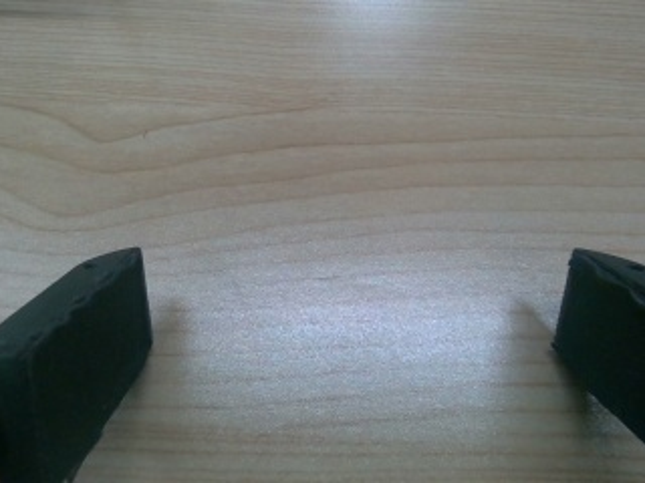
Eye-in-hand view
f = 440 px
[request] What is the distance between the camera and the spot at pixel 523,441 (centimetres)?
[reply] Roughly 9.9 centimetres.
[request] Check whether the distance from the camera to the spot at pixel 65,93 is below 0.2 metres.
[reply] yes
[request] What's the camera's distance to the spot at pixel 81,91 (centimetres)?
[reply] That's 14.8 centimetres.
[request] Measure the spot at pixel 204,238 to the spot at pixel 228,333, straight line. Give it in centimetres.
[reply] Roughly 2.9 centimetres in a straight line.
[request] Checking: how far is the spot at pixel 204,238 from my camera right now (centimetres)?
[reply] I'd estimate 12.2 centimetres.
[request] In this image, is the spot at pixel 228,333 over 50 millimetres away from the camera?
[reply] yes
